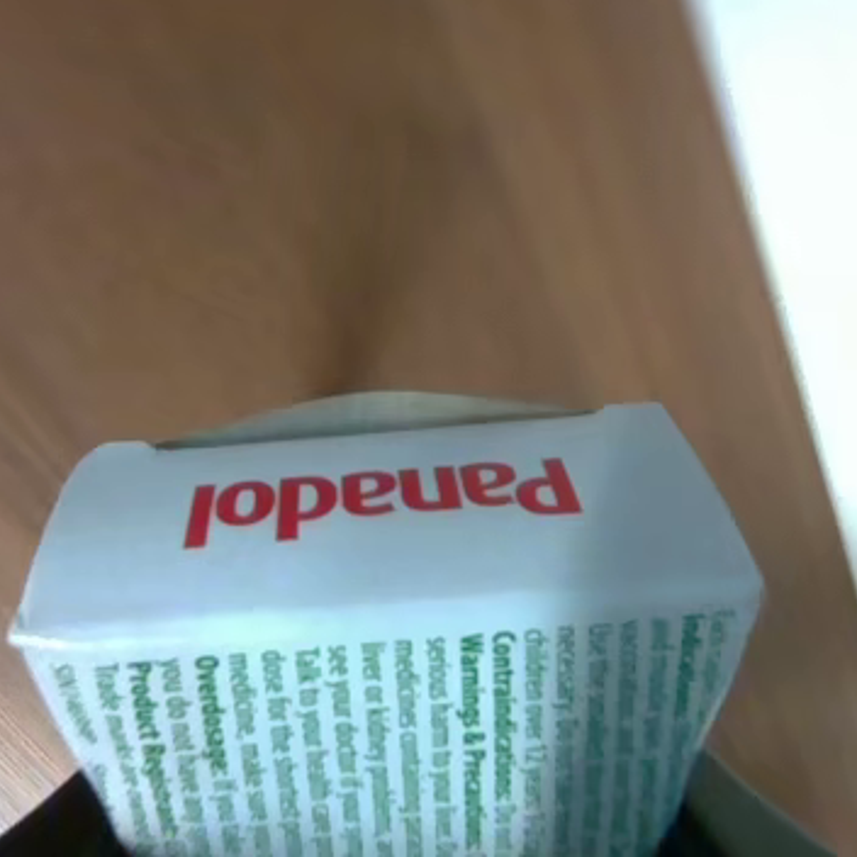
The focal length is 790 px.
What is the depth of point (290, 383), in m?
0.366
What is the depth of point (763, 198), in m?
0.473
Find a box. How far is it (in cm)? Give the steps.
Location: (378, 639)
Opposite edges: (13, 629), (748, 629)
Span in the image = 748 - 13 = 735 px
Actual span ≈ 4.9 cm
Depth = focal length · actual span / span in the image = 790 · 4.9 / 735 = 5.3 cm
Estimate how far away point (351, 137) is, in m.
0.356
